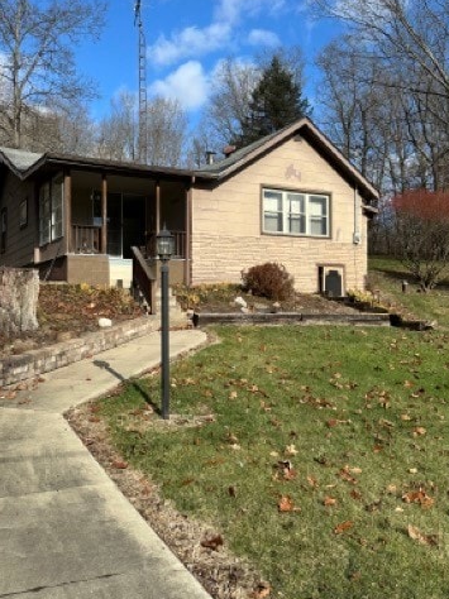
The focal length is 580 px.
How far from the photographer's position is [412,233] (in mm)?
20067

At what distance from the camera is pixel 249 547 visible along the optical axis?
3.59 meters

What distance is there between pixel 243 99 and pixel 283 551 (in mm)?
44929

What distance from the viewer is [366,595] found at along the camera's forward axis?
3.14 meters

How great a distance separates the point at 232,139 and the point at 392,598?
140 feet

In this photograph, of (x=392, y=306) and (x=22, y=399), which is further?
(x=392, y=306)

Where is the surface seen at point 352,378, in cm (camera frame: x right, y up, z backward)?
(176, -108, -812)

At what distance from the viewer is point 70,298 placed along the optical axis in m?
12.2

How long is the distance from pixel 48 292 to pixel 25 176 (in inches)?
223

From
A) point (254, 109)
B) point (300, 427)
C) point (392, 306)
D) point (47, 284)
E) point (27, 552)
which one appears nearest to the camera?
point (27, 552)

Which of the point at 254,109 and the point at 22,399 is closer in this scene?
the point at 22,399

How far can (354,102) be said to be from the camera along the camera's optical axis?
42341 millimetres

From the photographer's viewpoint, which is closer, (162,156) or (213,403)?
(213,403)

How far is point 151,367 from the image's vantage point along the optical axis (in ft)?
26.8

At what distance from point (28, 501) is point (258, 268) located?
12419 millimetres

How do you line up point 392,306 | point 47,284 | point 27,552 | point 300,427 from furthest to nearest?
point 392,306
point 47,284
point 300,427
point 27,552

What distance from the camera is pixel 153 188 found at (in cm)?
1793

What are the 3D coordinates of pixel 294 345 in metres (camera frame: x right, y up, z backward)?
(1.22, -0.80, -10.26)

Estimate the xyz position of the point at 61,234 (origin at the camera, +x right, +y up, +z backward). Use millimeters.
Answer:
(-4500, 1800, -15726)

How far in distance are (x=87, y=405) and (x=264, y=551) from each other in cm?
347

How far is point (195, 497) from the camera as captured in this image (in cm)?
423

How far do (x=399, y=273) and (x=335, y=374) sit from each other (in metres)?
18.0

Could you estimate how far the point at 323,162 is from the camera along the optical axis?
19000 millimetres
